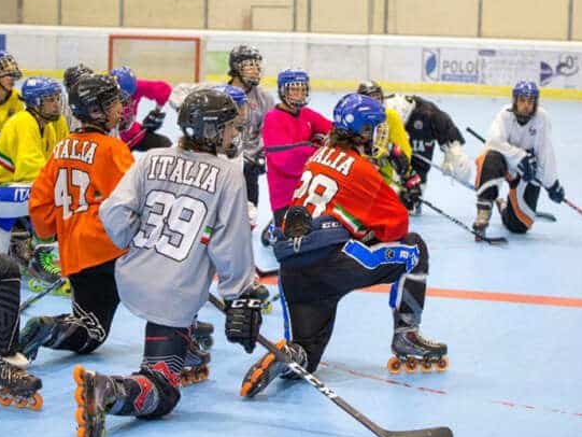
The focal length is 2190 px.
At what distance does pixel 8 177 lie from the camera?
12158mm

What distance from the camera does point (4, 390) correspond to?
28.5 feet

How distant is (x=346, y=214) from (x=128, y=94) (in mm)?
4172

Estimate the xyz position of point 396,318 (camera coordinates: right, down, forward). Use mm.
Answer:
(484, 457, 10066)

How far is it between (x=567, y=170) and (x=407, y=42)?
15.5 m

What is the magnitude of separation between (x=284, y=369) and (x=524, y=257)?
20.8ft

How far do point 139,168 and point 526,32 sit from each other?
32487mm

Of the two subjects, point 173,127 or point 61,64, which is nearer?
point 173,127

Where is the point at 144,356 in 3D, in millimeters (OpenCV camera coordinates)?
(-562, 531, 8437)

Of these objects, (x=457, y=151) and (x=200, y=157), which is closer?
(x=200, y=157)

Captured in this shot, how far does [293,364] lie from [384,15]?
32366 millimetres

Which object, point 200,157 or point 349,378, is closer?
point 200,157

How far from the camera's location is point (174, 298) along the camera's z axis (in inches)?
320

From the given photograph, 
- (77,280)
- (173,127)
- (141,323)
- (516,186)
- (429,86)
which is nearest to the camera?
(77,280)

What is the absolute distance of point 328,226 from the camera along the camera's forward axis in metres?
9.40

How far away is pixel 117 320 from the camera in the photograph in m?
11.6

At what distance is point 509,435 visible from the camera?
8446 millimetres

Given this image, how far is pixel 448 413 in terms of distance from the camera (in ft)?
29.4

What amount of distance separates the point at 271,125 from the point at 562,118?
19.4 metres

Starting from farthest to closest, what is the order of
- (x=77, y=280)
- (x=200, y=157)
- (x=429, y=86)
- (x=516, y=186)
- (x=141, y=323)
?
(x=429, y=86)
(x=516, y=186)
(x=141, y=323)
(x=77, y=280)
(x=200, y=157)

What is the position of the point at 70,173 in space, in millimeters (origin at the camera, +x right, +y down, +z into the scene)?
(-940, -190, 9362)

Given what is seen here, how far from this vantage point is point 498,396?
9.39 metres

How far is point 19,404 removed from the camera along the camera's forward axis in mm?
8709
